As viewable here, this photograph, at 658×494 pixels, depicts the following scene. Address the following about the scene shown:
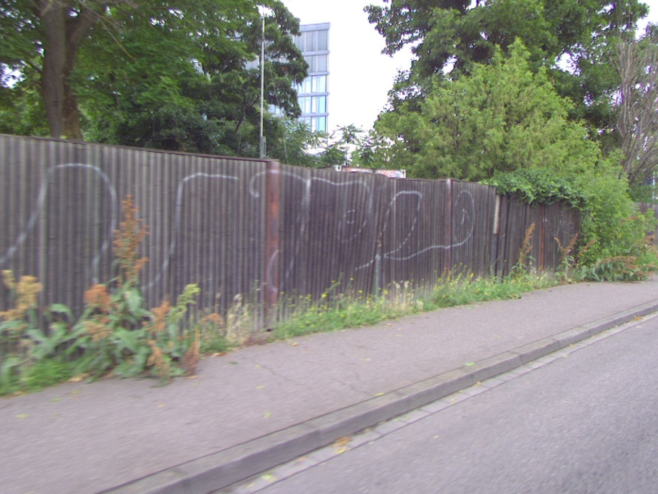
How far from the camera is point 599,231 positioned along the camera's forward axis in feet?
45.5

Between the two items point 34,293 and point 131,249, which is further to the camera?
point 131,249

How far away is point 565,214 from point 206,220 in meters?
10.1

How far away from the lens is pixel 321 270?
695 centimetres

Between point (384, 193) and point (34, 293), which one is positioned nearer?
point (34, 293)

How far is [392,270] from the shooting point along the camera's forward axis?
26.1ft

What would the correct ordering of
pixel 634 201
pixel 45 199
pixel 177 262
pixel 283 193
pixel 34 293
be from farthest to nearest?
pixel 634 201 → pixel 283 193 → pixel 177 262 → pixel 45 199 → pixel 34 293

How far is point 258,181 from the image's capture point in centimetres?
612

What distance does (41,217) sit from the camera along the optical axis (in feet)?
14.6

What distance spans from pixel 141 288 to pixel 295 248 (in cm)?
212

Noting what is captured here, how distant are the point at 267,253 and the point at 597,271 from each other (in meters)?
9.28

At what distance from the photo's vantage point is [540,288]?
10355mm

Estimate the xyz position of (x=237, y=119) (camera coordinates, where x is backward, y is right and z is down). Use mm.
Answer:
(-27369, -4981, -6662)

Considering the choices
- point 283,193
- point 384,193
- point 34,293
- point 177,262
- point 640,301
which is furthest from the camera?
point 640,301

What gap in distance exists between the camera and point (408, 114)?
60.8 feet

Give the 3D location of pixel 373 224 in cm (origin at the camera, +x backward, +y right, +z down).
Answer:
(-742, 64, -31)

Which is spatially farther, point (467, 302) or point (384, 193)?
point (467, 302)

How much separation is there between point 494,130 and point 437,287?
24.0 feet

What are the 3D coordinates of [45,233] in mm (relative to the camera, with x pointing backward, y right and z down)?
(-4465, -2555, -116)

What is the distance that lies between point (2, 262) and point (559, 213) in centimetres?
1173

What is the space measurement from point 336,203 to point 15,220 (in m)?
3.87

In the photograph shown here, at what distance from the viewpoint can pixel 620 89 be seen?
1987 cm

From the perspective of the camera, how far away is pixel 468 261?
963cm
